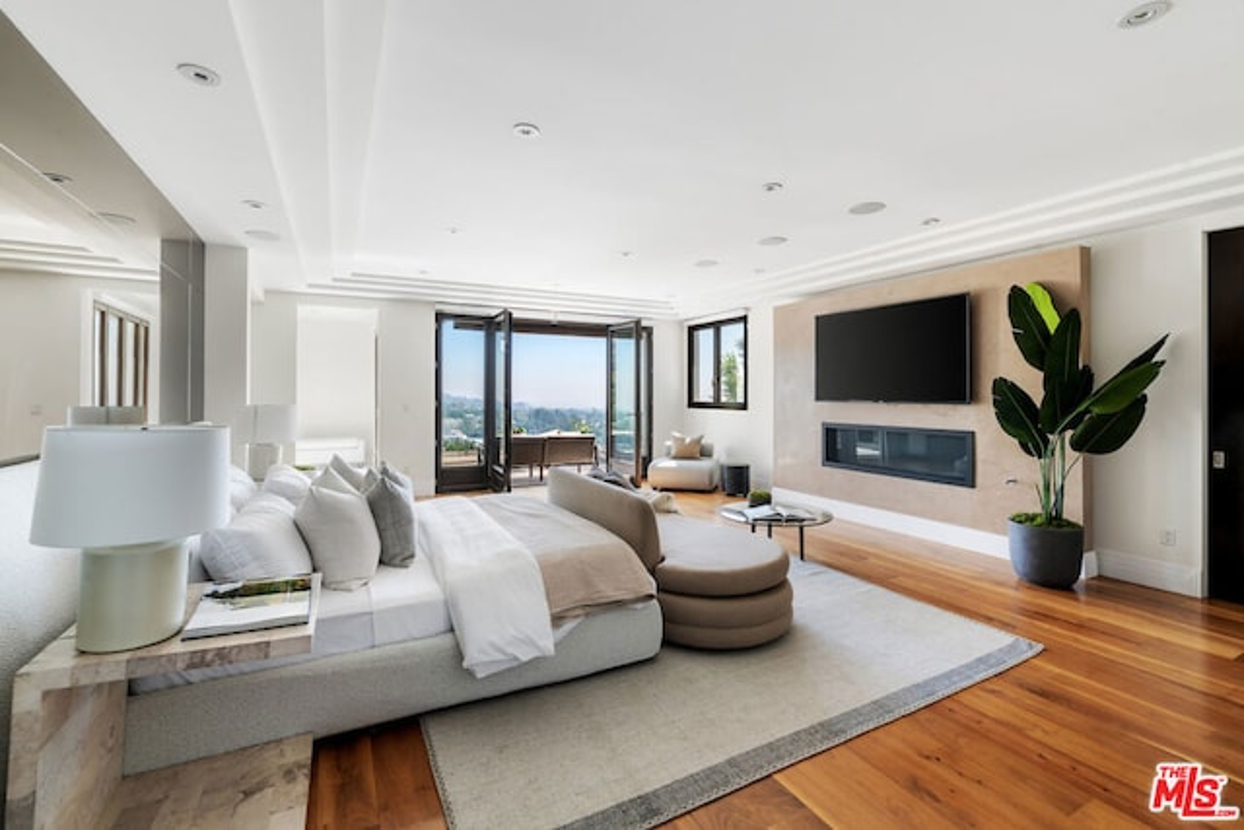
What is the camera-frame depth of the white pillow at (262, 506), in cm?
260.2
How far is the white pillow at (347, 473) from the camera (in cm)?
313.5
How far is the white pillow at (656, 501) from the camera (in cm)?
418.0
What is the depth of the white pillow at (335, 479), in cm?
281.6
